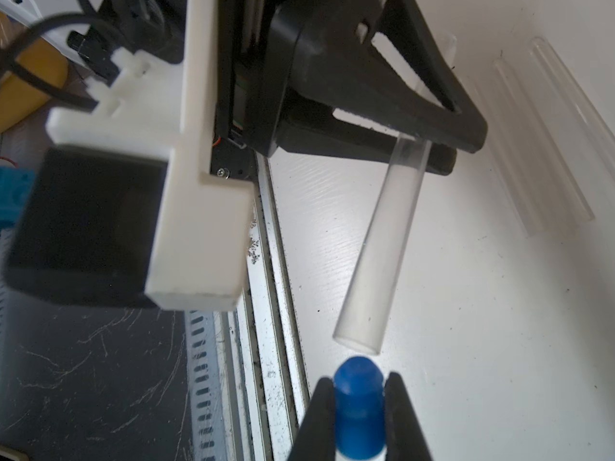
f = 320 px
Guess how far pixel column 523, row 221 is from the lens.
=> 23.1 cm
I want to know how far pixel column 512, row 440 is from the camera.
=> 21.3 cm
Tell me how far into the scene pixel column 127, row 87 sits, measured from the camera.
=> 8.3 cm
